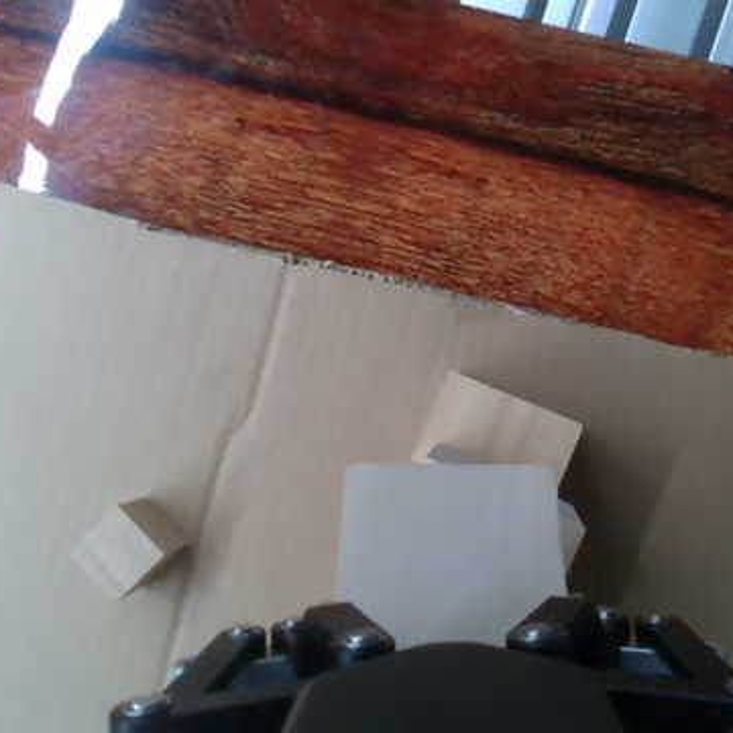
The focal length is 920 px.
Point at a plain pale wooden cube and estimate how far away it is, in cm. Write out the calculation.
Location: (131, 542)
Opposite edges: (102, 517), (152, 573)
Size in pixels = √((152 - 102)² + (573 - 517)²) = 75 px
Actual size ≈ 3.3 cm
Depth = focal length × actual size / size in pixels = 920 × 3.3 / 75 = 40.5 cm
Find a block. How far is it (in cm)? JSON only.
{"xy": [489, 426], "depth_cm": 36.4}
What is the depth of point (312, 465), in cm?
42.8
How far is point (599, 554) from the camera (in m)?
0.421
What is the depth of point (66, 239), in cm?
43.9
